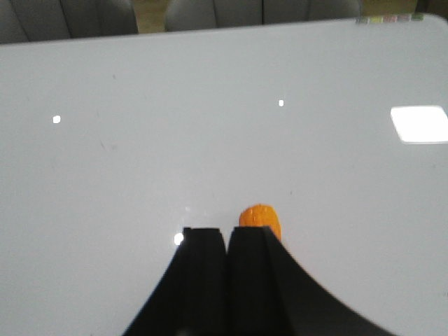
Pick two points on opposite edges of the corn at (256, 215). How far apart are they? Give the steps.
Real size ≈ 4.2 cm
Endpoints: (243, 211), (281, 224)
Apparent size = √((281 - 243)² + (224 - 211)²) = 40 px
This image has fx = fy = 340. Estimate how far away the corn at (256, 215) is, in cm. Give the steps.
Depth = focal length × real size / apparent size = 340 × 4.2 / 40 = 35.7 cm
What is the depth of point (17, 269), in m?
0.399
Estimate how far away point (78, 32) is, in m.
1.106
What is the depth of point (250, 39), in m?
0.730
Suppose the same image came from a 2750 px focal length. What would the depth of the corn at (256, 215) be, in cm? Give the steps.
Depth = focal length × real size / apparent size = 2750 × 4.2 / 40 = 288.8 cm
